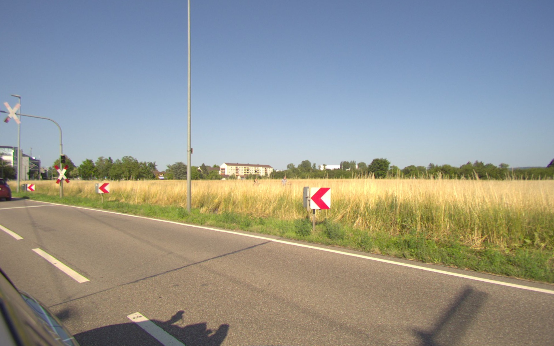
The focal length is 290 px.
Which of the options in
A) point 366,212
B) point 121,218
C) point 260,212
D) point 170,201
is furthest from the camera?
point 170,201

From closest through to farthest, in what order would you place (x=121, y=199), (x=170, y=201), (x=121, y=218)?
(x=121, y=218) → (x=170, y=201) → (x=121, y=199)

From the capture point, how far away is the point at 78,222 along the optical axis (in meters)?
9.49

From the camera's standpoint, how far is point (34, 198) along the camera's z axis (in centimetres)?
2052

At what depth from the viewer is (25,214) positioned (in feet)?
39.2

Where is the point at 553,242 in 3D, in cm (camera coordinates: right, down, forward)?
(493, 120, 505)

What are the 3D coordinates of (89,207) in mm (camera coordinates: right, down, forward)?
(-8949, 1697, 14099)

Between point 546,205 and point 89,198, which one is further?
point 89,198

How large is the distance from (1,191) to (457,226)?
2367 cm

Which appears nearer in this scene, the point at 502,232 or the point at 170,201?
the point at 502,232

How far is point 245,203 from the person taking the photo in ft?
33.7

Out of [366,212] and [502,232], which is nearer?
[502,232]

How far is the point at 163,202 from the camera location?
13.8m

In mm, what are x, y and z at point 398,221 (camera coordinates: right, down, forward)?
(2954, 1134, 6750)

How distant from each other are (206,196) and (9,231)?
245 inches

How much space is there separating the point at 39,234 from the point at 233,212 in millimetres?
5107

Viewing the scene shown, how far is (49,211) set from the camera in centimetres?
1304

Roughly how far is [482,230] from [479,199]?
856 mm

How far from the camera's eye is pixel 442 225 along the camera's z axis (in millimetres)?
5964

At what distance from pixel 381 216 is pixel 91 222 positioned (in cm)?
893

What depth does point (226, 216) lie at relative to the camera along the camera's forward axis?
9.84 meters

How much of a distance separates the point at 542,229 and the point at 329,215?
4.46 m

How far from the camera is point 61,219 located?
10.4 meters
